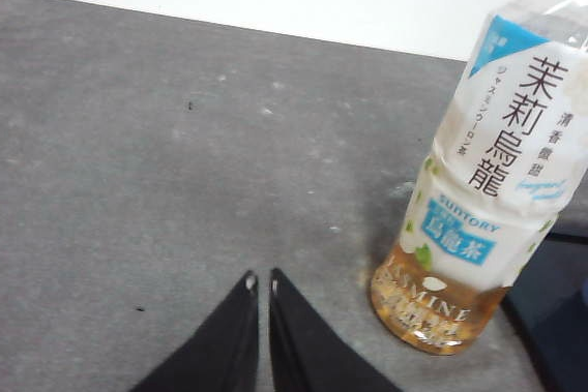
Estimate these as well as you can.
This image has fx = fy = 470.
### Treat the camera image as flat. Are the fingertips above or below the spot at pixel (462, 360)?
above

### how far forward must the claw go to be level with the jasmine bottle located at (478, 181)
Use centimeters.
8.4

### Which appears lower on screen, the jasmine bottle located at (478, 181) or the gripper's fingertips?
the gripper's fingertips

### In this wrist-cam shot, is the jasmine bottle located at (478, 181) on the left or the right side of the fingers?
right

